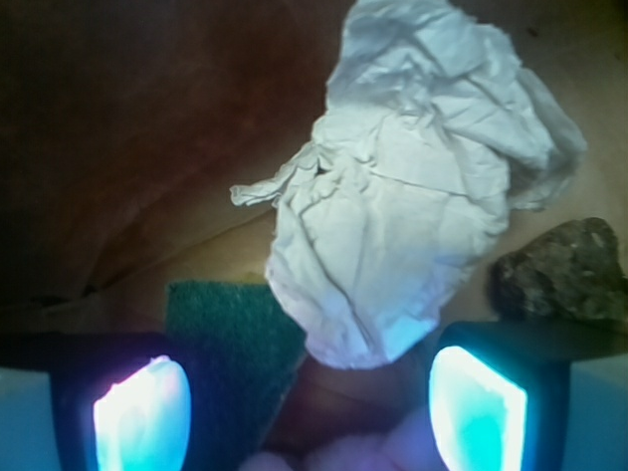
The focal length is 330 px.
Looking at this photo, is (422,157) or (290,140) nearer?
(422,157)

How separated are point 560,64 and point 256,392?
127 millimetres

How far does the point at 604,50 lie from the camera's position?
95 mm

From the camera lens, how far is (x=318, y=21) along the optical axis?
3.17 inches

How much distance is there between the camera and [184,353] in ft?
0.246

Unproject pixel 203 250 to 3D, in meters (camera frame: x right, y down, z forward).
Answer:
(-0.034, 0.005, 0.101)

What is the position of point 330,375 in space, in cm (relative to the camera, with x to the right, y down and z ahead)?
(0.5, 4.0, 9.3)

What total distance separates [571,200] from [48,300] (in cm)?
16.9

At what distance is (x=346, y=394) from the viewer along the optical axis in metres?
0.092

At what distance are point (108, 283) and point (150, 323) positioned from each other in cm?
2.0

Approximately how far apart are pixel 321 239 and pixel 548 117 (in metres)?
0.044

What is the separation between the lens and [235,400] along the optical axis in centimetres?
7.3

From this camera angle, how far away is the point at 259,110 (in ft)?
0.303

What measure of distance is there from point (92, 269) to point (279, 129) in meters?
0.076

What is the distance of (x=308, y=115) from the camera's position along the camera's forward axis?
0.097m

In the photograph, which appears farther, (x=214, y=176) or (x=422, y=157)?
(x=214, y=176)

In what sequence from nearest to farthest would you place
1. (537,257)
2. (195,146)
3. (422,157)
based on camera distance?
1. (422,157)
2. (537,257)
3. (195,146)

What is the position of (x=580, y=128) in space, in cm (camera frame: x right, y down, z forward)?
(7.9, -3.1, 9.3)

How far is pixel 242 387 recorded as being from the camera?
0.239ft

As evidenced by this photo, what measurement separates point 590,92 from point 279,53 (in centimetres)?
9.4

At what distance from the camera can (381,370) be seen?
92 mm

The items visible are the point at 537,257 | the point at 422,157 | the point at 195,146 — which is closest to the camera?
the point at 422,157

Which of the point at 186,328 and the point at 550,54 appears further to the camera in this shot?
the point at 550,54
